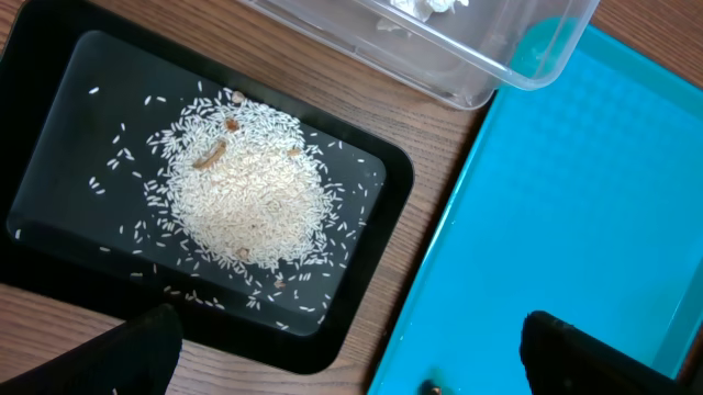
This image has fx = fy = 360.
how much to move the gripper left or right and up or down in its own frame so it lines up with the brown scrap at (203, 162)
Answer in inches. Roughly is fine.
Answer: Left 4 inches, down 1 inch
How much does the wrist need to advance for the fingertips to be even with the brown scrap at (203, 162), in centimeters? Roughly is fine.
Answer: ~18 centimeters
